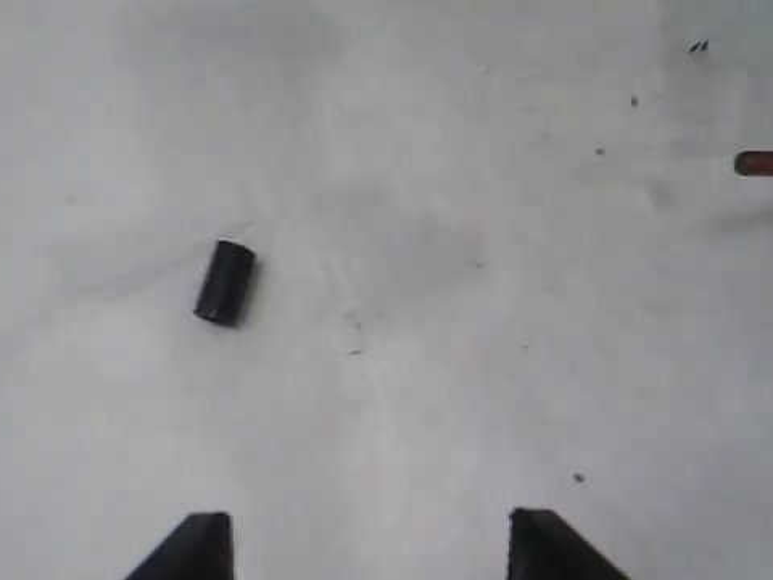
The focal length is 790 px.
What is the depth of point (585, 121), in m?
0.377
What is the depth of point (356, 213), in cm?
36.3
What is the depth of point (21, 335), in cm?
34.5
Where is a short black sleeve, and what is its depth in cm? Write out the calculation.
Location: (227, 282)
Edges: (213, 322), (241, 244)
Apparent span = √((241 − 213)² + (322 − 244)²) = 83 px
Real span ≈ 3.5 cm
Depth = focal length × real span ÷ apparent span = 790 × 3.5 ÷ 83 = 33.3 cm
